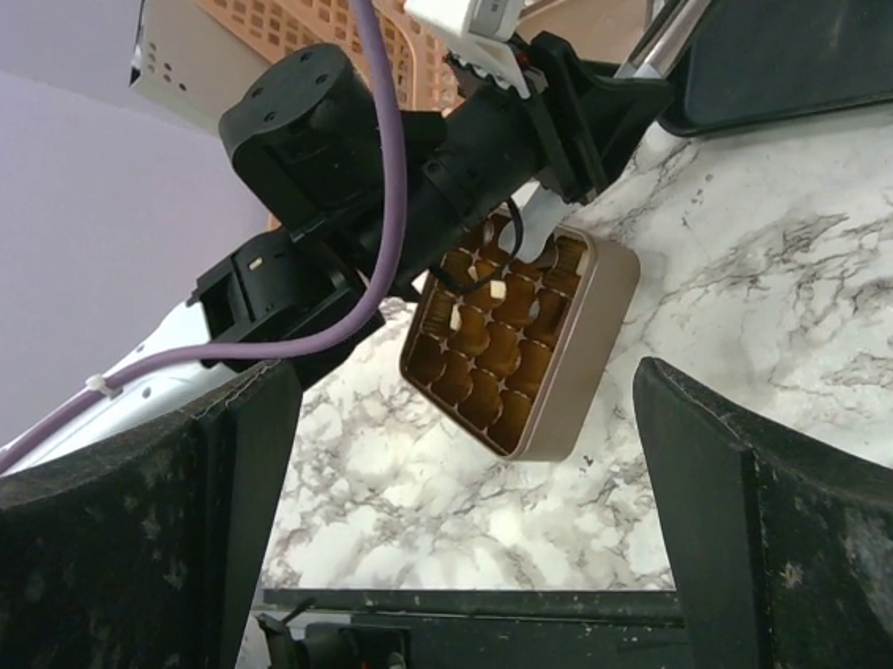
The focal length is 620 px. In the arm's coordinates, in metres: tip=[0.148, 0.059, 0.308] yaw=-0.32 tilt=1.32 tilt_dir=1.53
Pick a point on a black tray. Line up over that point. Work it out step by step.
Black tray: pixel (863, 13)
Going straight down, the gripper lands at: (877, 442)
Error right in the image ~ 0.045 m (as if seen from straight overhead; perspective puts the point's pixel left of the landing spot)
Error up in the image ~ 0.261 m
Image right, in the arm's axes = (cos(yaw), sin(yaw)) = (cos(-0.32), sin(-0.32)) = (0.949, -0.315)
Image up, in the arm's axes = (-sin(yaw), cos(yaw)) = (0.315, 0.949)
Move = error right * image right + error up * image up = 0.045 * (0.949, -0.315) + 0.261 * (0.315, 0.949) = (0.125, 0.234) m
Target = tip + move = (0.148, 0.059) + (0.125, 0.234) = (0.273, 0.293) m
Distance to move = sqrt(0.125**2 + 0.234**2) = 0.265 m
Lined up already (within 0.02 m)? 0.265 >= 0.02, so no
